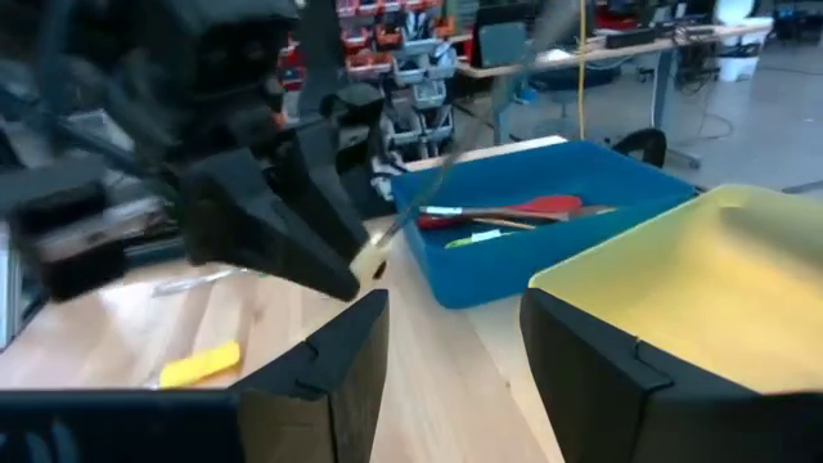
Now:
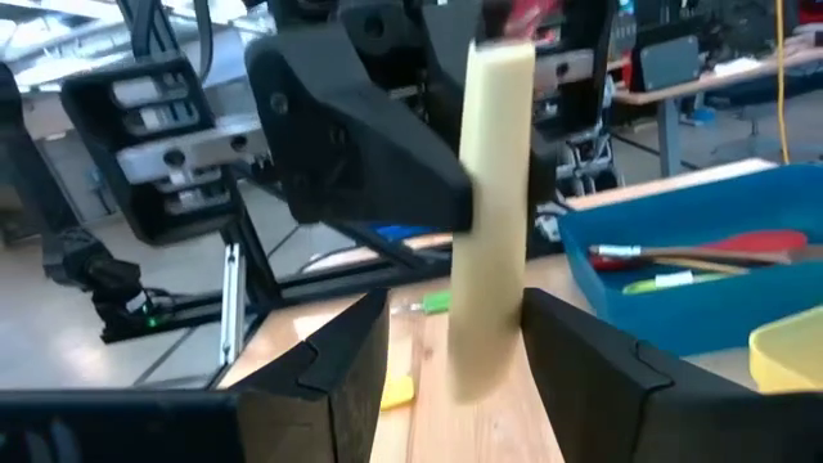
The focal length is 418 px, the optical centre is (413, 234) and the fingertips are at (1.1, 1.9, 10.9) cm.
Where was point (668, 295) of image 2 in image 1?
[477, 248]
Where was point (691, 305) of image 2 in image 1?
[494, 256]
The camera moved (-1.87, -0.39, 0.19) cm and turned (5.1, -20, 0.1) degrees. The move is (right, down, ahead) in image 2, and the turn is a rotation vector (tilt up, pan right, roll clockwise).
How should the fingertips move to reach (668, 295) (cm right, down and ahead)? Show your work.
Same point in image 1: (477, 248)
Lens distortion: small, but the parallax is too slight for a reliable depth
Depth by eye ≈ 29.4 cm
Right of the camera ≈ 18.1 cm
Down from the camera ≈ 4.3 cm
From the fingertips = (right, down, depth) − fingertips = (18.1, 4.3, 29.4) − (1.1, 1.9, 10.9) = (17.0, 2.4, 18.5) cm
Would closing now pinch that exact spot? no
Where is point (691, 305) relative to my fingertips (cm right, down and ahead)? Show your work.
Same point in image 1: (494, 256)
Lens distortion: small, but the parallax is too slight for a reliable depth
Depth by eye ≈ 29.6 cm
Right of the camera ≈ 19.9 cm
Down from the camera ≈ 5.1 cm
From the fingertips = (right, down, depth) − fingertips = (19.9, 5.1, 29.6) − (1.1, 1.9, 10.9) = (18.8, 3.2, 18.7) cm
Would closing now pinch that exact spot? no
